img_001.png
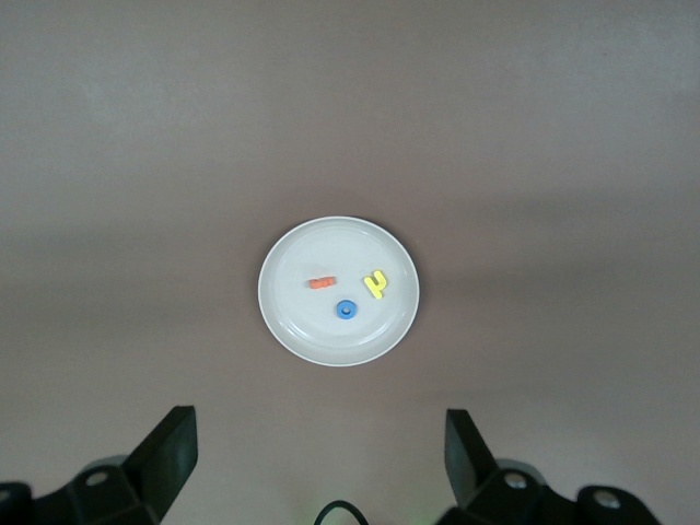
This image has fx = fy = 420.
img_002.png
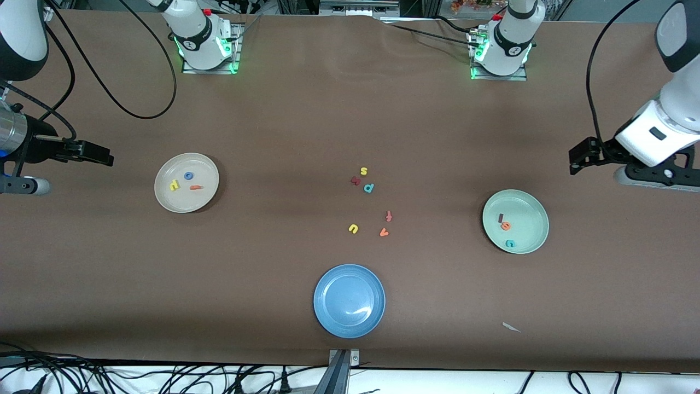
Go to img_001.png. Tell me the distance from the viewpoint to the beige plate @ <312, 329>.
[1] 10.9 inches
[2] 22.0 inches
2

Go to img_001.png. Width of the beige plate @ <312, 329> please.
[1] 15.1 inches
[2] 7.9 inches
2

